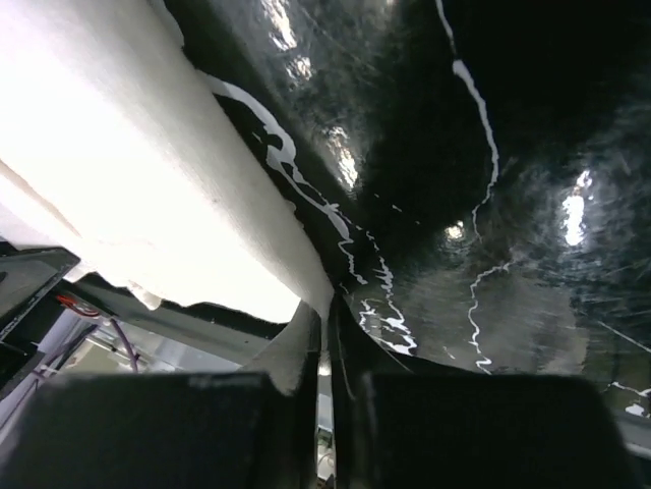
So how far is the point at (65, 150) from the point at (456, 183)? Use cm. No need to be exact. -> Around 10 centimeters, point to point.
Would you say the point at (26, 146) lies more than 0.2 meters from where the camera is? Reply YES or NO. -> NO.
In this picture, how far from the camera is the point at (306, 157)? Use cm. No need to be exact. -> Close to 9 centimeters.
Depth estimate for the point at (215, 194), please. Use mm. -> Somewhere near 93 millimeters.
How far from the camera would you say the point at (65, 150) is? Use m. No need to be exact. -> I'd estimate 0.11 meters.
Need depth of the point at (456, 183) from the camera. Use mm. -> I'd say 77 millimeters.
